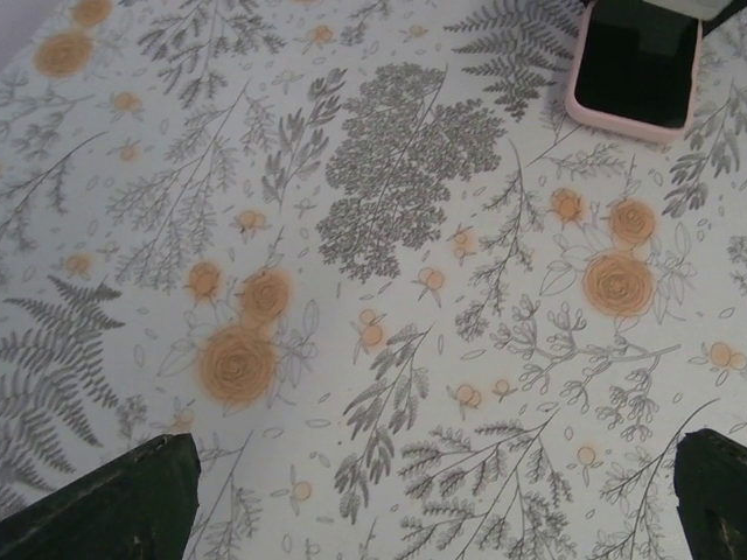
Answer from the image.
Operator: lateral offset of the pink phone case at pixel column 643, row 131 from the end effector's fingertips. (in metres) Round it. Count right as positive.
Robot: 0.13
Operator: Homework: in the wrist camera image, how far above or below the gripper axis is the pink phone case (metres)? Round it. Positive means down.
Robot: -0.02
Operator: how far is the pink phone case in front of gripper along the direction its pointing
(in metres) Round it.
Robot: 0.25
